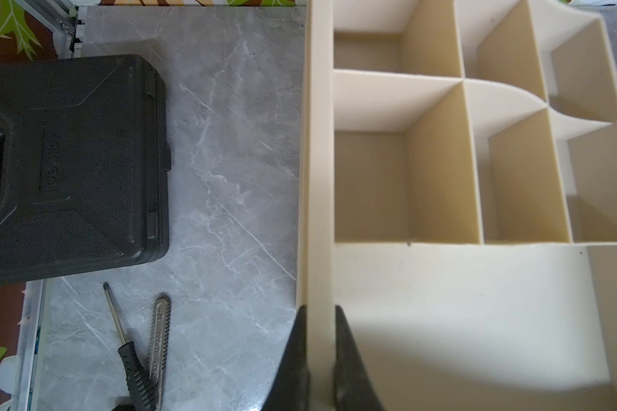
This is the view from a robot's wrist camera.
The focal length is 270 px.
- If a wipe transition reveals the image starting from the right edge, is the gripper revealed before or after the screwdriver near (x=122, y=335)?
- Before
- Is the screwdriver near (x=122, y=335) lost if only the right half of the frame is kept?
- Yes
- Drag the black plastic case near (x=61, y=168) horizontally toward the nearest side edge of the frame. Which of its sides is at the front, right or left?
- Left
